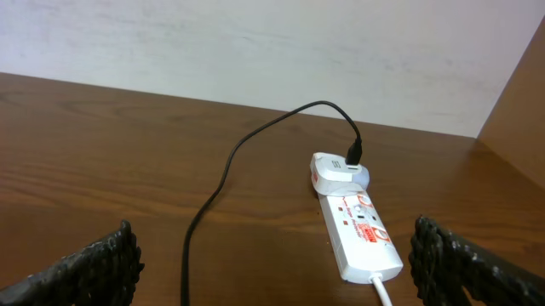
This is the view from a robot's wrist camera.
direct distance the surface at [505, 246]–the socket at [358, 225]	8.1 inches.
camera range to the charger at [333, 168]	13.5 inches.
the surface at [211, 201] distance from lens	13.7 inches.
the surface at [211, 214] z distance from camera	13.0 inches.
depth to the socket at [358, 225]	12.2 inches.
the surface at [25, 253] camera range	10.2 inches.
